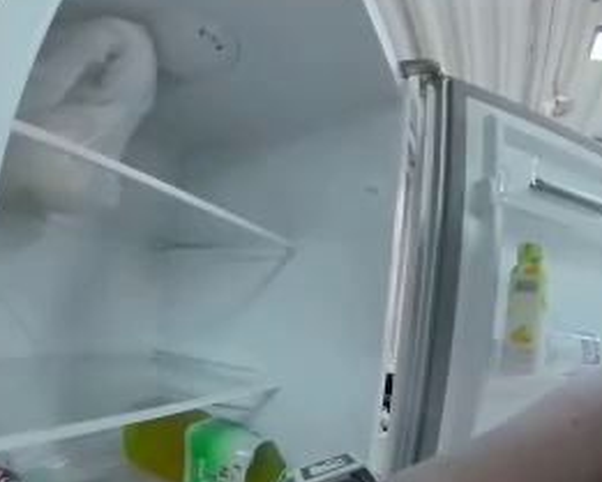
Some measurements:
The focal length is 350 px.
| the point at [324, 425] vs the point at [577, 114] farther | the point at [577, 114] |
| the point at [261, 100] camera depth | 0.520 m |
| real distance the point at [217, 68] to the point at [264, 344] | 0.386 m |
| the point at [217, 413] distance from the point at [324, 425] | 0.185 m |
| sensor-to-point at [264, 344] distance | 0.503 m |
